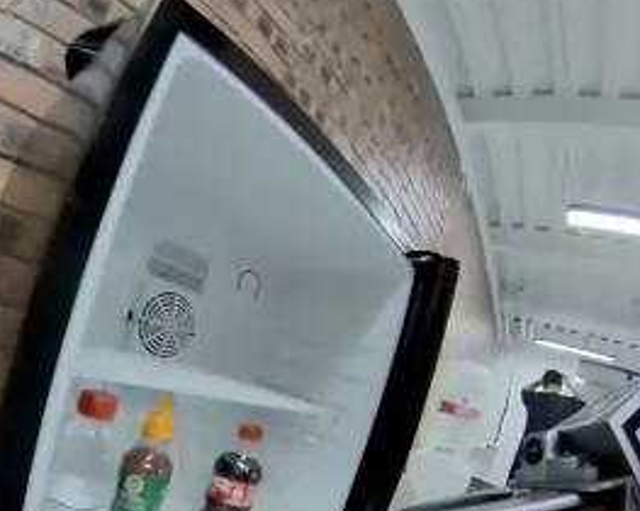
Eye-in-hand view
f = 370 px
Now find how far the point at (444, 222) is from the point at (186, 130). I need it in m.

I get 1.981 m.

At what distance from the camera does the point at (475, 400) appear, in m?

Its depth is about 1.640 m.

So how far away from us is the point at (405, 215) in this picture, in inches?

I'd estimate 60.3 in.

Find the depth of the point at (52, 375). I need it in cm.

It's about 12.7 cm away.

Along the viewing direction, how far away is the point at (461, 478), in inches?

Approximately 58.4 in.

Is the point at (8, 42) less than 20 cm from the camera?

No.

